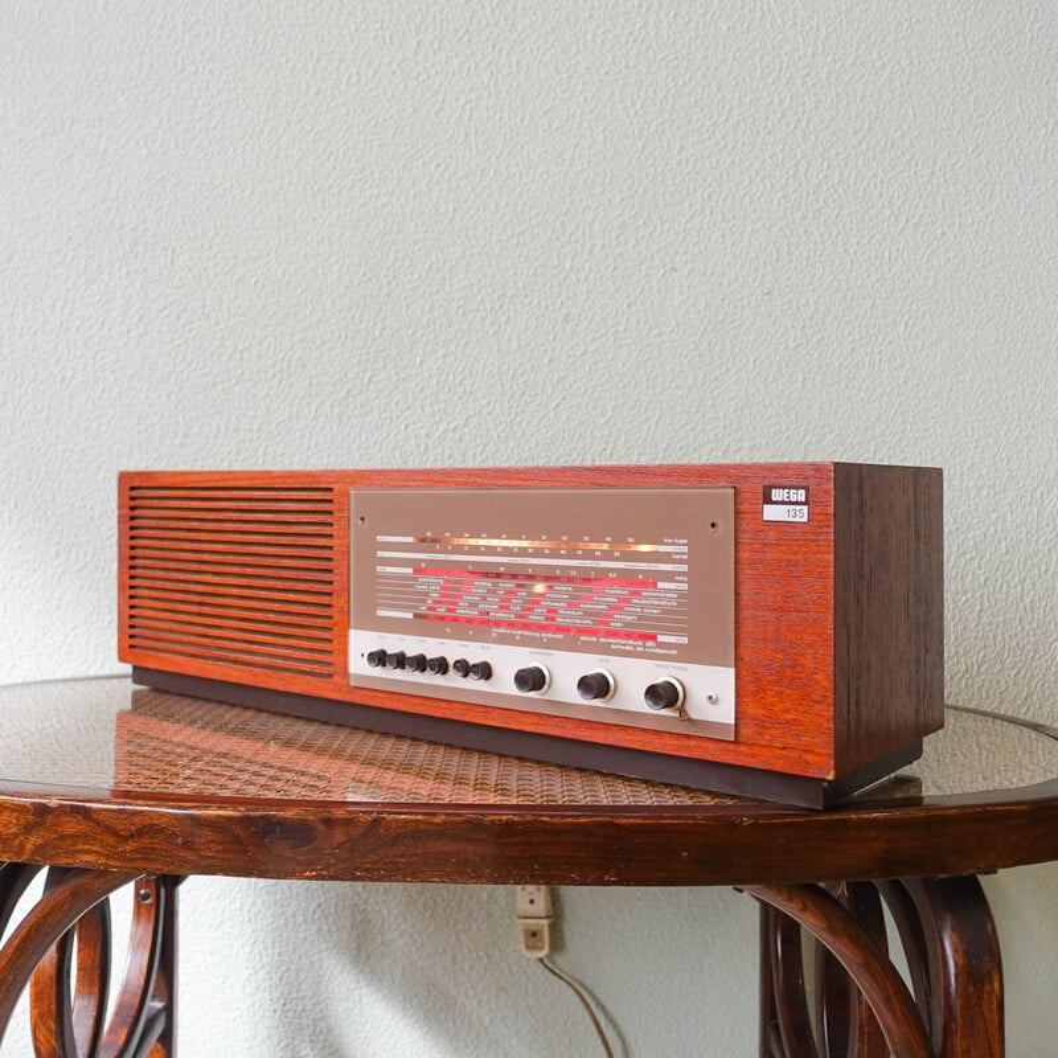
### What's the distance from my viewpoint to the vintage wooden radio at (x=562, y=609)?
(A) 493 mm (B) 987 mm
(B)

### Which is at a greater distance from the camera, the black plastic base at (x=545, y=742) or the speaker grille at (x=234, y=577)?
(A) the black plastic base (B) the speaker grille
(B)

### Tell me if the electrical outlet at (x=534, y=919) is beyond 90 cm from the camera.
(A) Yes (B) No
(A)

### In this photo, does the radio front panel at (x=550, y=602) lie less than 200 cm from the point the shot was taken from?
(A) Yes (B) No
(A)

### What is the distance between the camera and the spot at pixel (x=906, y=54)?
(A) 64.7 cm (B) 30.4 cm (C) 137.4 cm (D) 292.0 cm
(C)

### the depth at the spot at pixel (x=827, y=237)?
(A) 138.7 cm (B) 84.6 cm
(A)

